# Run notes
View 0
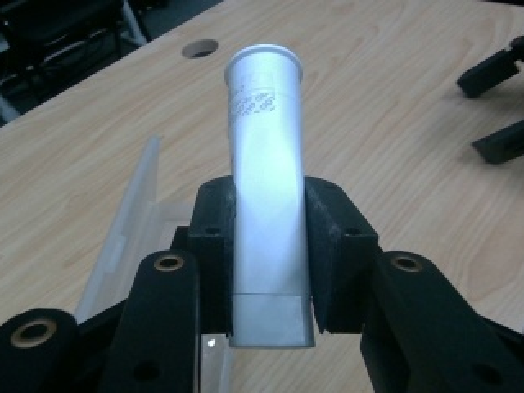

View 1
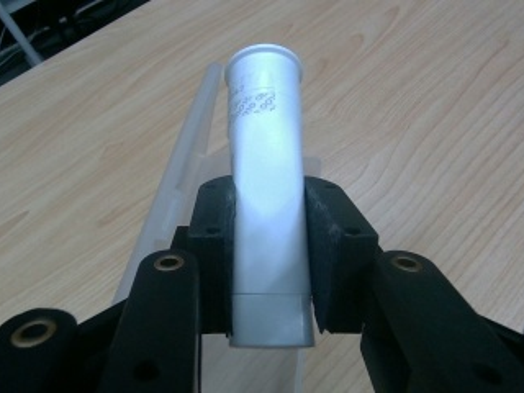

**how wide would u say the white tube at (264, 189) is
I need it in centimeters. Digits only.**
1.9

